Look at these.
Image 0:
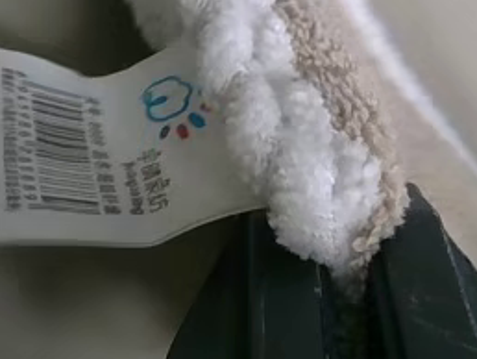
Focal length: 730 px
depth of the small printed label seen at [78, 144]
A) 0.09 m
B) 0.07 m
A

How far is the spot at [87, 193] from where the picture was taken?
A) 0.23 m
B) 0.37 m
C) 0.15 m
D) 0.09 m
D

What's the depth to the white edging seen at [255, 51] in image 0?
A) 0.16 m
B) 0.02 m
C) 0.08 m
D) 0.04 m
C

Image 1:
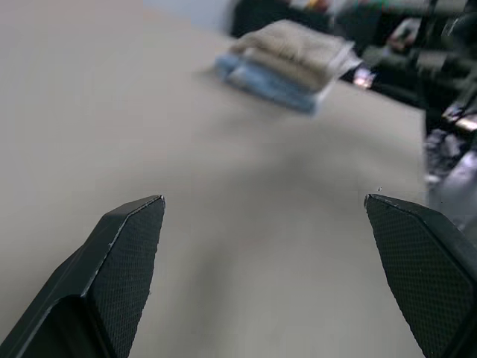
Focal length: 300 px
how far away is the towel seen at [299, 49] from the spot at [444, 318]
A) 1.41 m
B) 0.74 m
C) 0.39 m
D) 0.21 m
C

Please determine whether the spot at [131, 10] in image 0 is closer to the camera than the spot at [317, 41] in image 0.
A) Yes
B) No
B

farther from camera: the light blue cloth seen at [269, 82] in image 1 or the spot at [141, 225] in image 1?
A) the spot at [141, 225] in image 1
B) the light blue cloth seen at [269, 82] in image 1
B

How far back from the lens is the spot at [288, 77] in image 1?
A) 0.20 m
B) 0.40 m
B

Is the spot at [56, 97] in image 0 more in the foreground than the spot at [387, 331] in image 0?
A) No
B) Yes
A

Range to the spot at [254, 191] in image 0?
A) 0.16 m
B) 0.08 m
B

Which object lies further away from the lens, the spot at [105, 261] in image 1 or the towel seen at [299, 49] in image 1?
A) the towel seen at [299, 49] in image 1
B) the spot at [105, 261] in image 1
A

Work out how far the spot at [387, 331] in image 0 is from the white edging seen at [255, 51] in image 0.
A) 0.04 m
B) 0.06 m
A

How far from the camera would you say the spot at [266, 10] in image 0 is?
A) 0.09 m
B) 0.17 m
A

